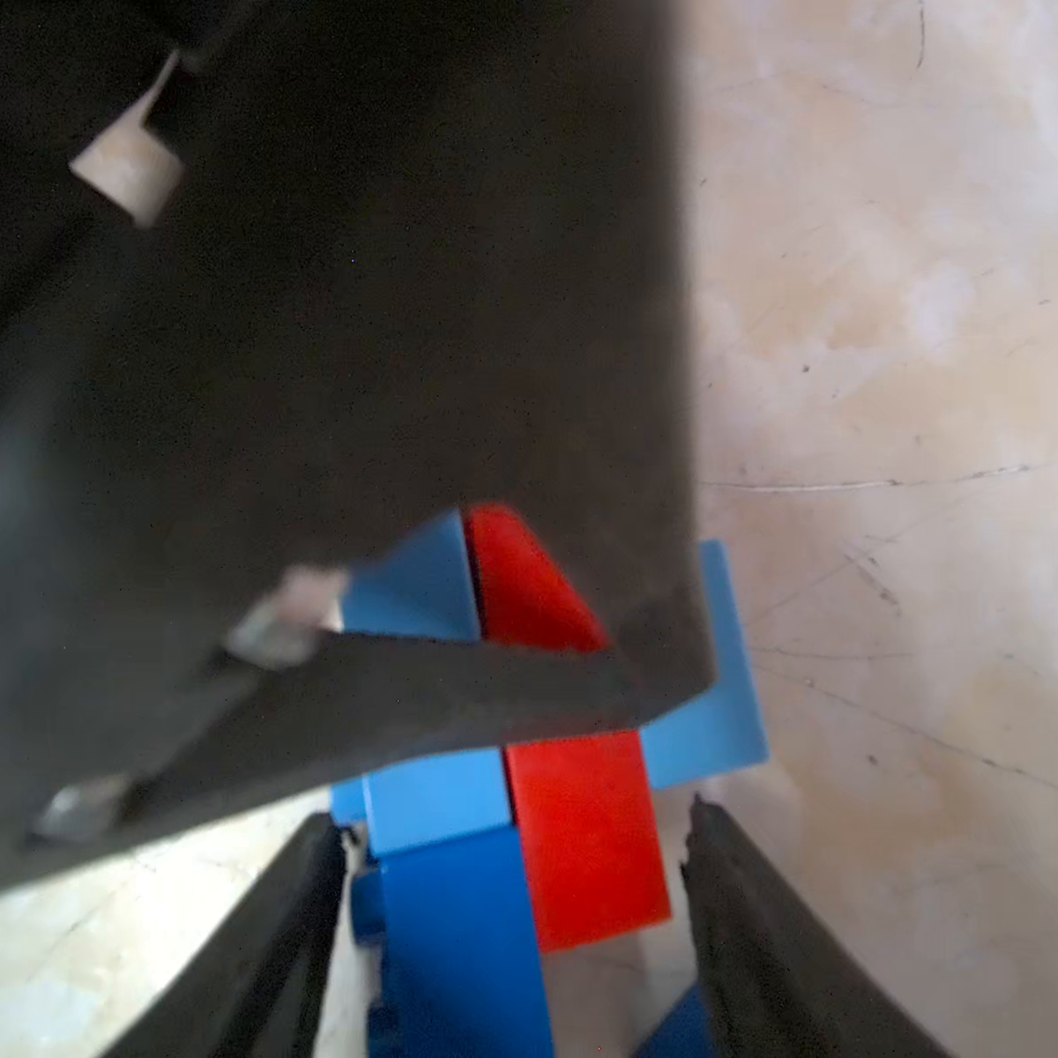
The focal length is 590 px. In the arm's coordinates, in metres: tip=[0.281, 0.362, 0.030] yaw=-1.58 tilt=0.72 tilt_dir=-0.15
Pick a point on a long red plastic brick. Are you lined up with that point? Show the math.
Long red plastic brick: pixel (576, 780)
Spot straight below the gripper: (511, 859)
Offset right in the picture ≈ 0.007 m
Offset up in the picture ≈ 0.013 m
Picture right, in the arm's axes = (cos(yaw), sin(yaw)) = (cos(-1.58), sin(-1.58)) = (-0.009, -1.000)
Picture up, in the arm's axes = (-sin(yaw), cos(yaw)) = (1.000, -0.009)
Move = offset right × picture right + offset up × picture up = 0.007 × (-0.009, -1.000) + 0.013 × (1.000, -0.009) = (0.013, -0.007) m
New position = tip + move = (0.281, 0.362) + (0.013, -0.007) = (0.294, 0.355) m
Length of the move = √(0.013² + (-0.007)²) = 0.015 m
Lined up (within 0.02 m)? 0.015 < 0.02, so yes
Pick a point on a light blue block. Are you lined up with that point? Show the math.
Light blue block: pixel (705, 740)
Spot straight below the gripper: (511, 859)
Offset right in the picture ≈ 0.027 m
Offset up in the picture ≈ 0.018 m
Picture right, in the arm's axes = (cos(yaw), sin(yaw)) = (cos(-1.58), sin(-1.58)) = (-0.009, -1.000)
Picture up, in the arm's axes = (-sin(yaw), cos(yaw)) = (1.000, -0.009)
Move = offset right × picture right + offset up × picture up = 0.027 × (-0.009, -1.000) + 0.018 × (1.000, -0.009) = (0.018, -0.027) m
New position = tip + move = (0.281, 0.362) + (0.018, -0.027) = (0.299, 0.335) m
Length of the move = √(0.018² + (-0.027)²) = 0.032 m
Lined up (within 0.02 m)? 0.032 ≥ 0.02, so no
